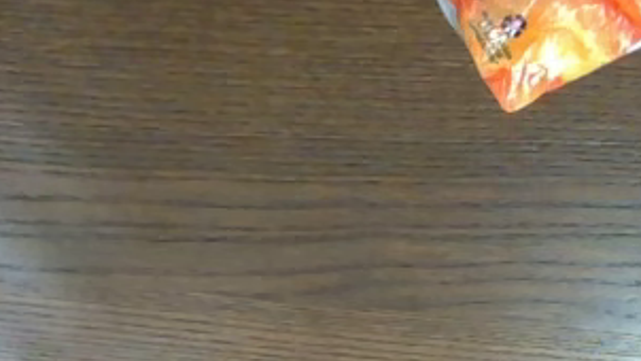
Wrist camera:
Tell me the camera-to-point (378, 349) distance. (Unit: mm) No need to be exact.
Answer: 190 millimetres
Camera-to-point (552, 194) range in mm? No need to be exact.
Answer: 165 millimetres
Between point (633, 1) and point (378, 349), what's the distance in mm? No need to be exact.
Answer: 114 millimetres
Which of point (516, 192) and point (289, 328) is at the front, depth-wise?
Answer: Point (516, 192)
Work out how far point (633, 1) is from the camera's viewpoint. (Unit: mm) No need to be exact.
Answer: 122 millimetres
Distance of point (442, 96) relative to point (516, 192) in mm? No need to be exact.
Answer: 31 millimetres
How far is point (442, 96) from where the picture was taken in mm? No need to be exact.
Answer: 160 millimetres
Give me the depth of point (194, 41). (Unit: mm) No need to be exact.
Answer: 165 millimetres
